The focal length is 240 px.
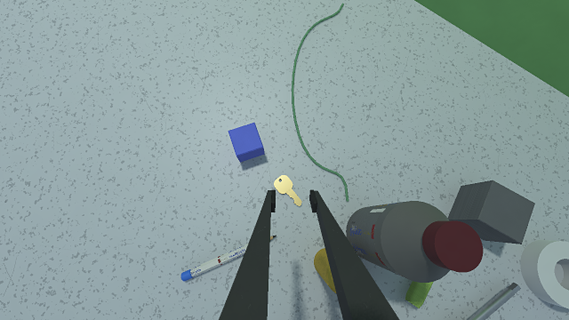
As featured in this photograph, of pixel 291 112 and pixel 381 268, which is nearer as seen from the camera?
pixel 381 268

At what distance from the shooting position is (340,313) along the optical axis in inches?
10.34

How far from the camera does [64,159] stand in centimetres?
29.1

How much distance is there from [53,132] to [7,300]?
186 mm

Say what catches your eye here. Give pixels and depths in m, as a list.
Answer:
- pencil [215,262]: 0.262 m
- key [286,188]: 0.289 m
- plug [418,292]: 0.257 m
- bottle [413,240]: 0.169 m
- cube [246,142]: 0.271 m

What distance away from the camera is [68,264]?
265 millimetres

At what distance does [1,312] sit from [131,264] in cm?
13.3

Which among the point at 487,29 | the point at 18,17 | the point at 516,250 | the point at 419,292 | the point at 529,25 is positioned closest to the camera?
the point at 419,292

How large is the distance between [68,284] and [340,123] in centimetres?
35.7

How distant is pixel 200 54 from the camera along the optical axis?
1.085 ft

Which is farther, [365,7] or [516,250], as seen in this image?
[365,7]

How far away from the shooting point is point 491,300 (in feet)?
0.87

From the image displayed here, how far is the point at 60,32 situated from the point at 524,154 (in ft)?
2.08

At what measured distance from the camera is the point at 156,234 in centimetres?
27.5

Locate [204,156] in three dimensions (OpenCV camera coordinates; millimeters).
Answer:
(-98, -4, 298)

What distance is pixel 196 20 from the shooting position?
0.34m

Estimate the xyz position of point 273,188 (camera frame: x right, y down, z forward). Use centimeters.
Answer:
(-1.3, 3.3, 29.2)

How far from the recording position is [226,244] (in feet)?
0.90
